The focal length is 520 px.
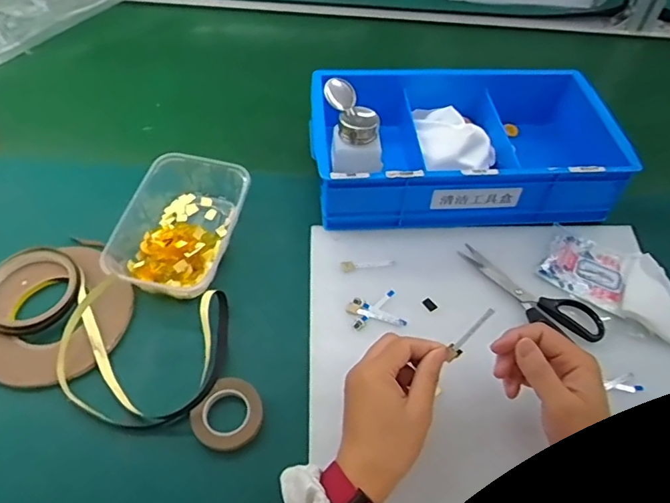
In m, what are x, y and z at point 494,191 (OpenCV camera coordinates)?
(0.172, -0.064, 0.556)

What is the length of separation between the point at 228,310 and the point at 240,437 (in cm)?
13.1

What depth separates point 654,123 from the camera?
1.024m

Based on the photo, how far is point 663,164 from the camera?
3.720 ft

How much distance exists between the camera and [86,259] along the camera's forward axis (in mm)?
555

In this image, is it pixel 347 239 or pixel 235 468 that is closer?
pixel 235 468

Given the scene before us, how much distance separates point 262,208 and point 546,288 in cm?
32.2

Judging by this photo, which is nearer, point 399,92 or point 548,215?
point 548,215

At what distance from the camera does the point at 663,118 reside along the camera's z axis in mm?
1005

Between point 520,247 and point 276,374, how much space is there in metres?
0.300

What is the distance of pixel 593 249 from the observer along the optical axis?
1.832 feet

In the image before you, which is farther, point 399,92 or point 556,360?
point 399,92

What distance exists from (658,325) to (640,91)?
591 millimetres

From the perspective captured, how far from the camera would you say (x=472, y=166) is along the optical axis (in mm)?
589

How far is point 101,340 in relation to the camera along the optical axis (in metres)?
0.511

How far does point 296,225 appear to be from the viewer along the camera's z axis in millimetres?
595

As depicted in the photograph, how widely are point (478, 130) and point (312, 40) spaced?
0.443 meters

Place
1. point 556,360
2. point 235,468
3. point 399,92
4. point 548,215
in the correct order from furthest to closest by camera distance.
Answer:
point 399,92, point 548,215, point 235,468, point 556,360

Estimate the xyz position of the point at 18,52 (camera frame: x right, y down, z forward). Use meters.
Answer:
(-0.459, -0.289, 0.768)

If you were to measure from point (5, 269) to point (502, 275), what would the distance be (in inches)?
20.28

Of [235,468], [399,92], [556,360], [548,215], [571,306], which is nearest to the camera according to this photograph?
[556,360]

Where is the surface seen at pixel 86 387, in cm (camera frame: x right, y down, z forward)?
(-23.0, 12.6, 48.8)

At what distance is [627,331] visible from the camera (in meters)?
0.513
